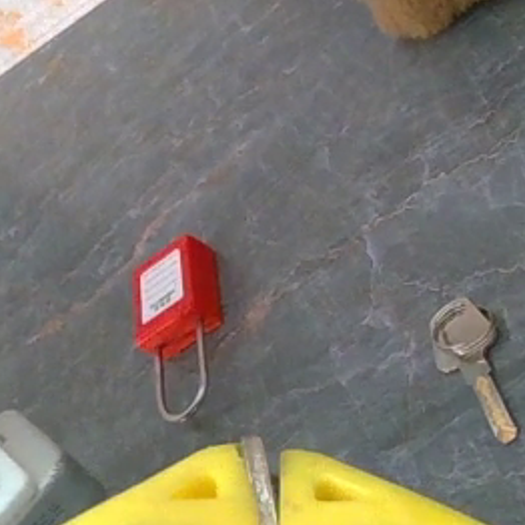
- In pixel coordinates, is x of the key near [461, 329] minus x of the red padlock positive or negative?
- positive
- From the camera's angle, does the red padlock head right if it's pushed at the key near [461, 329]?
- yes
